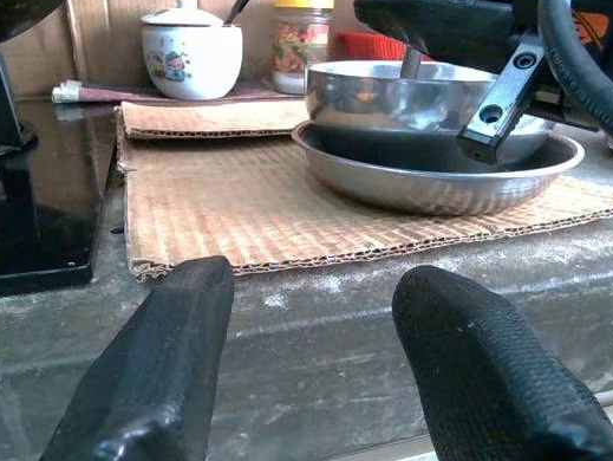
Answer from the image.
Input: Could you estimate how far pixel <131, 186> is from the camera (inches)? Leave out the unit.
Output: 10.7
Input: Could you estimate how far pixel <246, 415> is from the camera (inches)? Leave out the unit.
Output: 7.2
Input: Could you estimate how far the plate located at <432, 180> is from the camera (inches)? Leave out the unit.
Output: 8.7
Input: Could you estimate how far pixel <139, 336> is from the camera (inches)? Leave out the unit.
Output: 2.6
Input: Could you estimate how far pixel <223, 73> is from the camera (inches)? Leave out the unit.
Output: 22.1
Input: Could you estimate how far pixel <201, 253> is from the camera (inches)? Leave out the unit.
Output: 7.7
